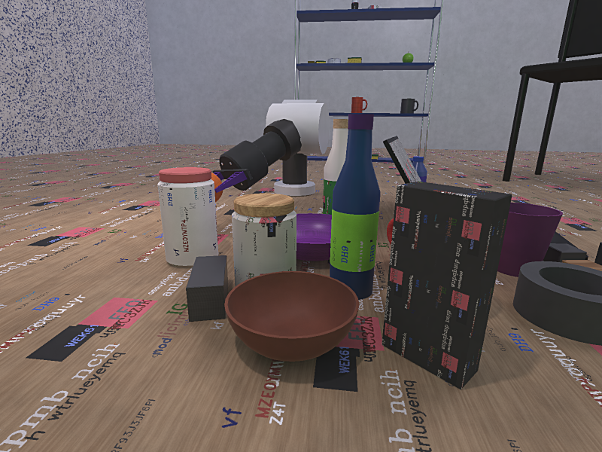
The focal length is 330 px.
Report the point-to-point distance between the spot at pixel column 362, row 259 and the bowl at column 291, row 314. (Unit: cm) Digits only.
11.2

Please report the distance between the lens and the block at column 208, row 288. (Unit: cm) Digits only.
37.5

what's the real distance the block at column 208, row 288 to the jar at column 187, row 215
(Unit: cm) Digits only.
16.5

Tell me how far into the scene the jar at column 187, row 215 sits, measured from the camera. (Unit: cm) Digits only.
50.0

In this picture, how far from the camera is the bowl at column 291, row 314? (Unit: cm) Digits only.
38.7

